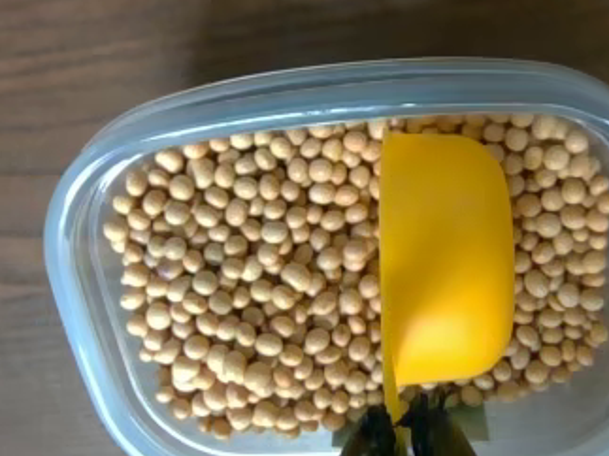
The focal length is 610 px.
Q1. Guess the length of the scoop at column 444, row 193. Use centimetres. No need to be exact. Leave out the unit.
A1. 6

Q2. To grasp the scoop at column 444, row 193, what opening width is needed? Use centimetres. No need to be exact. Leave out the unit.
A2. 3

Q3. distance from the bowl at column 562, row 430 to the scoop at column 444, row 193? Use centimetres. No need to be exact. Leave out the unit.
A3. 9

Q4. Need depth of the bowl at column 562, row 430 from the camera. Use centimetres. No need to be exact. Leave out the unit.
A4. 18

